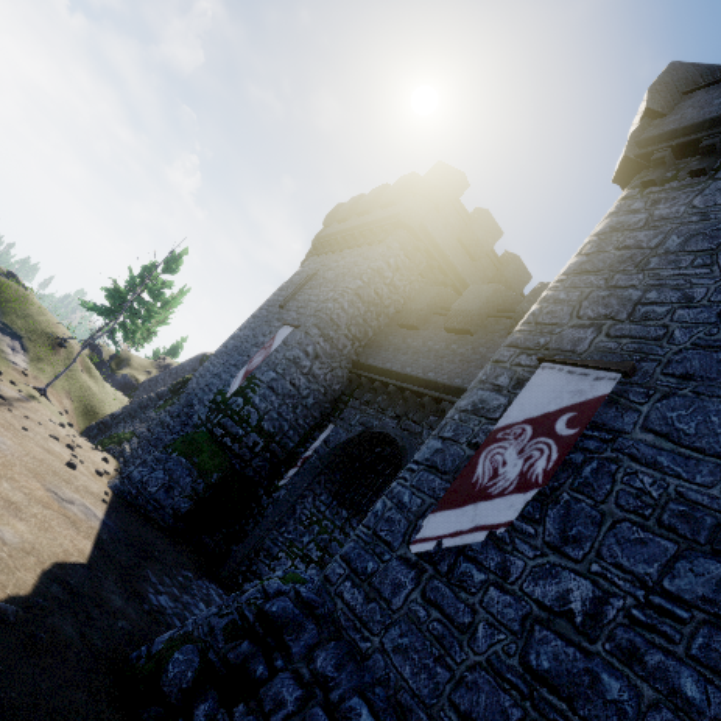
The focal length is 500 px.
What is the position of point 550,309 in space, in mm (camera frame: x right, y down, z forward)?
(3729, -1017, 9690)

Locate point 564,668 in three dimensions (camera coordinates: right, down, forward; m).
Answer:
(2.08, 3.13, 5.17)

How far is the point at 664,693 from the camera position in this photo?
4.51 meters

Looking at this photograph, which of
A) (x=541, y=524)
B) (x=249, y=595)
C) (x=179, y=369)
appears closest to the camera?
(x=541, y=524)

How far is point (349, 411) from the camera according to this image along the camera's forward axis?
18141 millimetres

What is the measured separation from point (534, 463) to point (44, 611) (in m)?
7.62

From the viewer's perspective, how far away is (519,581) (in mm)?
6153

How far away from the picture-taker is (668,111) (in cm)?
1119

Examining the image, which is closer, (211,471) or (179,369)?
(211,471)

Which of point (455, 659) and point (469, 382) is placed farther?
point (469, 382)

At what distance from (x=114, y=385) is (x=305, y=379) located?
30830 mm

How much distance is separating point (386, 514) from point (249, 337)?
17.0 meters

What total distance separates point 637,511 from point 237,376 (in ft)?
54.9

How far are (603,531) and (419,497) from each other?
3.10 metres

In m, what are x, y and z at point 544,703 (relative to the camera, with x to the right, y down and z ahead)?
(1.83, 3.40, 5.08)

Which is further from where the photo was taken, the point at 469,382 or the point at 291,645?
the point at 469,382

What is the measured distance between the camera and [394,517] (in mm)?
8410

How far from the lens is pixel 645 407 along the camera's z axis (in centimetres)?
670

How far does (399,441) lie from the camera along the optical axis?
47.2 feet

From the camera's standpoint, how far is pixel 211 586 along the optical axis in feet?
48.2

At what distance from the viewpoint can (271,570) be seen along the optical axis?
54.3 ft

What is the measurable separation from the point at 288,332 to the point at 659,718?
673 inches

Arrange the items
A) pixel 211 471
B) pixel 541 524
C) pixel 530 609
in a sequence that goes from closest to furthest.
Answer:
pixel 530 609, pixel 541 524, pixel 211 471
